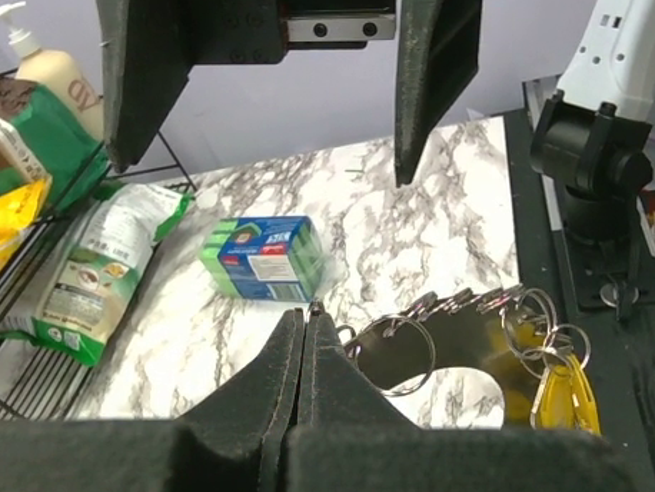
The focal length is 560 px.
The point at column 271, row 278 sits 61 centimetres from the camera.
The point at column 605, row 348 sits 47 centimetres from the camera.
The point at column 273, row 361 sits 11 centimetres from the camera.
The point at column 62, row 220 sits 64 centimetres from the camera.
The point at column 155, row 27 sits 20 centimetres from the camera.
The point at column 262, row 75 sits 82 centimetres from the camera.
